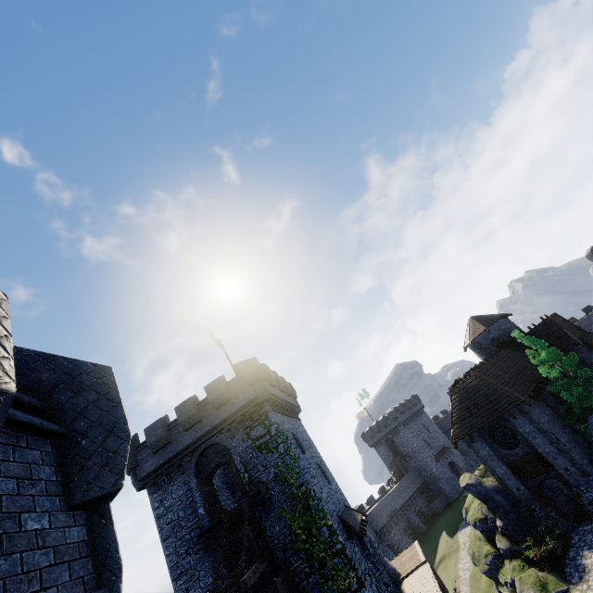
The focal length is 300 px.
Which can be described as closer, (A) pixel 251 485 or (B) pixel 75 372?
(B) pixel 75 372

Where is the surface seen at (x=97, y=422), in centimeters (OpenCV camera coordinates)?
(-261, 166, 389)

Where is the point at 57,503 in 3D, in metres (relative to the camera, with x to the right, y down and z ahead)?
(-2.45, 2.13, 3.04)

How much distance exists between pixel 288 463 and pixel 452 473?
56.1m

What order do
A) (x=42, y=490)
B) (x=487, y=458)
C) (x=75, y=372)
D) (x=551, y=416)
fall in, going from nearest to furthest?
(x=42, y=490)
(x=75, y=372)
(x=551, y=416)
(x=487, y=458)

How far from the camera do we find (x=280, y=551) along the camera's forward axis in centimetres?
1686

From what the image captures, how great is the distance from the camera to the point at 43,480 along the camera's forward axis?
9.87ft

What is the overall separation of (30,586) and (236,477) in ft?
64.1

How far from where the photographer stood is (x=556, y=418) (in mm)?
21812

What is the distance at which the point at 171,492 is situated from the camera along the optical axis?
64.4ft

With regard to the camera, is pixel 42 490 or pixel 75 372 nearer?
pixel 42 490

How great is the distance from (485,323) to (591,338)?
8.85 m

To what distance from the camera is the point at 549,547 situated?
18156mm

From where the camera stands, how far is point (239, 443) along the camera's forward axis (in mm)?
19984

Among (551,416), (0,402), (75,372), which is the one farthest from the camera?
(551,416)

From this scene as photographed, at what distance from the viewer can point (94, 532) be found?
3287 mm

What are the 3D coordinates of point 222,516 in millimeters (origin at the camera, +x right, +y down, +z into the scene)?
(-4344, 12977, 17484)

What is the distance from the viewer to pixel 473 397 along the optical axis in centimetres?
2427

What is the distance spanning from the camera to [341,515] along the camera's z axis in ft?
65.3

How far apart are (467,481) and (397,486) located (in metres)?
33.7

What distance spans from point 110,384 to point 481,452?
28.0m

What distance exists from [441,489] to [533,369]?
39.5 m

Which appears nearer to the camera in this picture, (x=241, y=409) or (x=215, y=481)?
(x=241, y=409)
